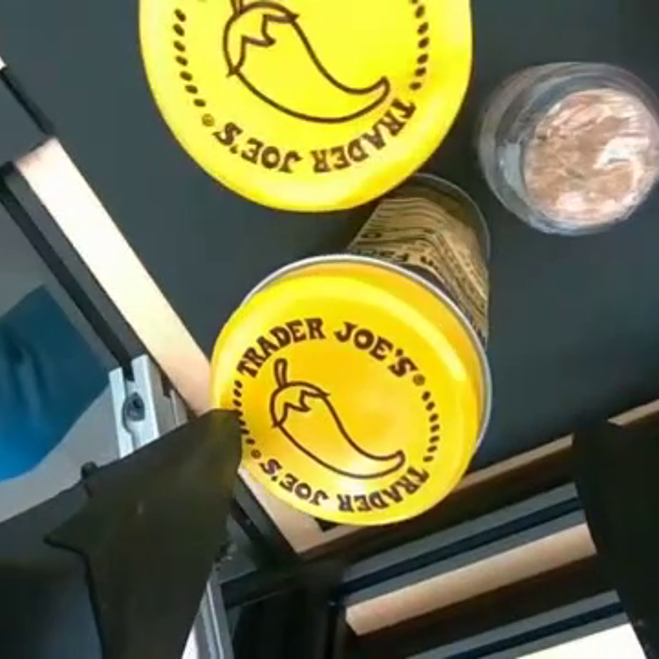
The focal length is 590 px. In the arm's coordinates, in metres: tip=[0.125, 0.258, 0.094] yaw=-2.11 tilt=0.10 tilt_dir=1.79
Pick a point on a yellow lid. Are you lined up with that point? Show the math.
Yellow lid: at (308, 88)
Where the gripper would land: (410, 433)
Offset right in the picture ≈ -0.018 m
Offset up in the picture ≈ 0.058 m
Picture right, in the arm's axes = (cos(yaw), sin(yaw)) = (cos(-2.11), sin(-2.11)) = (-0.513, -0.858)
Picture up, in the arm's axes = (-sin(yaw), cos(yaw)) = (0.858, -0.513)
Move = offset right × picture right + offset up × picture up = -0.018 × (-0.513, -0.858) + 0.058 × (0.858, -0.513) = (0.059, -0.014) m
Target = tip + move = (0.125, 0.258) + (0.059, -0.014) = (0.184, 0.244) m
Length of the move = √(0.059² + (-0.014)²) = 0.061 m
Lined up (within 0.02 m)? 0.061 ≥ 0.02, so no
